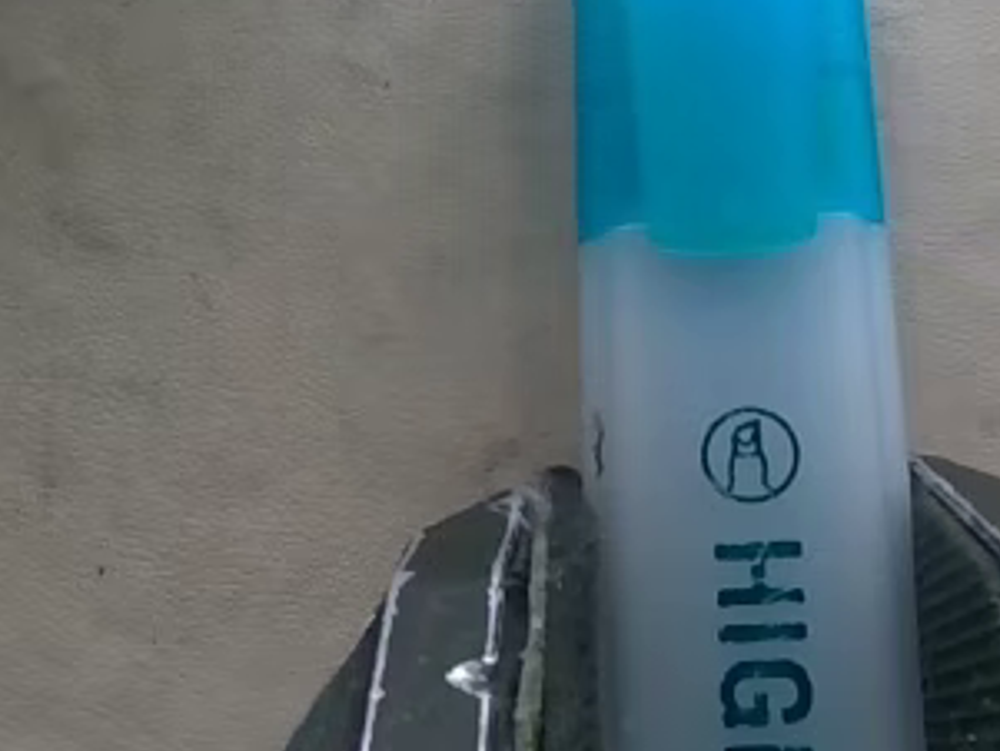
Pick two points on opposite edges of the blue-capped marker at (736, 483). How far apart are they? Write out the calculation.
Actual span ~ 2.2 cm
Edge pixels: (593, 493), (905, 473)
Span in pixels = sqrt((905 - 593)**2 + (493 - 473)**2) = 313 px
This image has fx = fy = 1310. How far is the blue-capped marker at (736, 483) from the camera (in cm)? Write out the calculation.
Depth = focal length * actual span / span in pixels = 1310 * 2.2 / 313 = 9.2 cm
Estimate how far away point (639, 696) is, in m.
0.089
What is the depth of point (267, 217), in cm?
10.9
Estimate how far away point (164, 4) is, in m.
0.113
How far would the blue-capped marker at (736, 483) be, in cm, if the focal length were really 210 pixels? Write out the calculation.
Depth = focal length * actual span / span in pixels = 210 * 2.2 / 313 = 1.5 cm
